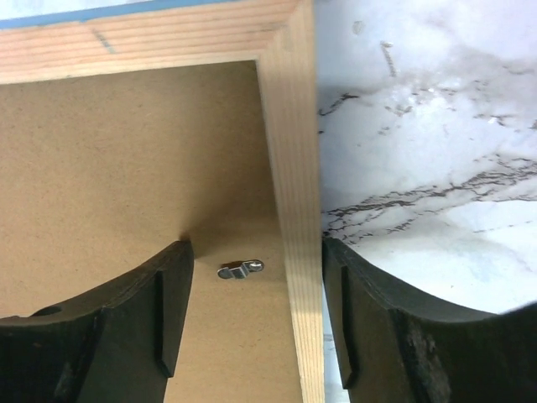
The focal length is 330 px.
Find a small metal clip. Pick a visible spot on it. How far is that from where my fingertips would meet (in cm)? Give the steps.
Where the fingertips would meet: at (257, 247), depth ≈ 14.9 cm
Small metal clip: at (237, 270), depth ≈ 16.5 cm
Ahead = object depth - fingertip depth = 16.5 - 14.9 = 1.6 cm
Right of the fingertips ≈ -1.0 cm
Down from the fingertips ≈ 1.4 cm
Distance = √(ahead² + right² + down²) = √(1.6² + (-1.0)² + 1.4²) = 2.3 cm
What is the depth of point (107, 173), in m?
0.136
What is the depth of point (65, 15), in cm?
10.0
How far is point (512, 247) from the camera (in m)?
0.144
